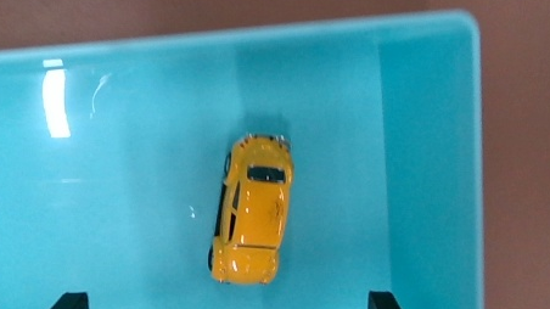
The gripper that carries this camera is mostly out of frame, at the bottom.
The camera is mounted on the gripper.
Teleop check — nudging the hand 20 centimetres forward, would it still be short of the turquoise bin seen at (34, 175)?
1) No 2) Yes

1

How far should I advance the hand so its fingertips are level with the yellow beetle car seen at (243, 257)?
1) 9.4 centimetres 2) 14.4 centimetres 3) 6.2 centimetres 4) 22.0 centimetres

2

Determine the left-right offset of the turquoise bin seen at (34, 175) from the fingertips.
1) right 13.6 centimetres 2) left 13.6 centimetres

2

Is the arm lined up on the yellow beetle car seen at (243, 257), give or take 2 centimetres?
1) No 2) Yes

1

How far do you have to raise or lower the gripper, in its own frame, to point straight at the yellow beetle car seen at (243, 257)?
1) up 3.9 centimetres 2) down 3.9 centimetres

2

